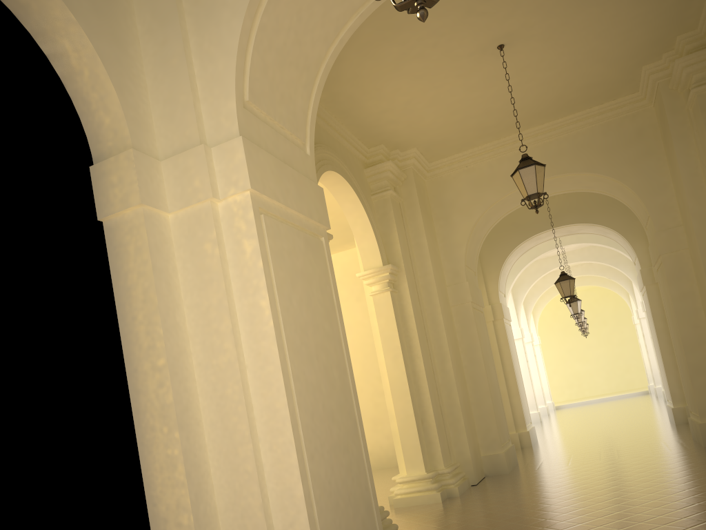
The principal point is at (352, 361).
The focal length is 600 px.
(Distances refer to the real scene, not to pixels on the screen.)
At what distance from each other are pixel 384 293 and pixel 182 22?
21.7ft

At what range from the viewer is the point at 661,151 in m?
11.2

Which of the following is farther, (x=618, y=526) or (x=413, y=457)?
(x=413, y=457)

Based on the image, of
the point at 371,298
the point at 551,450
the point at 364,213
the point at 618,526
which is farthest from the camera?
the point at 551,450

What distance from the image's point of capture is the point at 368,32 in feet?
25.9

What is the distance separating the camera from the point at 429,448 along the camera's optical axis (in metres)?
11.0

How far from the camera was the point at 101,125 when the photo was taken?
4.64m

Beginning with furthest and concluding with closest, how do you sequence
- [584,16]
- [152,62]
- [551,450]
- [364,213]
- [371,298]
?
[551,450] → [371,298] → [364,213] → [584,16] → [152,62]

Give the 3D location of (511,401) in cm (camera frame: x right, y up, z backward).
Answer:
(436, -111, -1656)

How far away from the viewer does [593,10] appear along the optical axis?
8.36 meters

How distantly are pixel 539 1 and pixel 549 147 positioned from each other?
4.28m

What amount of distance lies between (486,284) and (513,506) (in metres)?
9.24

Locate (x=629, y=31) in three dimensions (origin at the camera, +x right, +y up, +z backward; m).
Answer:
(4.14, 4.94, -9.05)

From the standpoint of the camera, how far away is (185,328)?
4.71 m

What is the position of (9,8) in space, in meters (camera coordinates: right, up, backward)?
(-2.43, 2.49, -4.26)

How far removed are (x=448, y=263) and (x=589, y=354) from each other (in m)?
26.8

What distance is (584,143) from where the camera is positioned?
11694 millimetres

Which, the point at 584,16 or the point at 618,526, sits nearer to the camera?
the point at 618,526

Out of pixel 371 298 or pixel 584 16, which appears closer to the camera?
pixel 584 16

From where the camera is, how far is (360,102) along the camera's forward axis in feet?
31.6

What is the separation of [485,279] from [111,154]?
13.4m

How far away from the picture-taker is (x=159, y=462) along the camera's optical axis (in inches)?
175

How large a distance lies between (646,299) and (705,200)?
6.13 meters
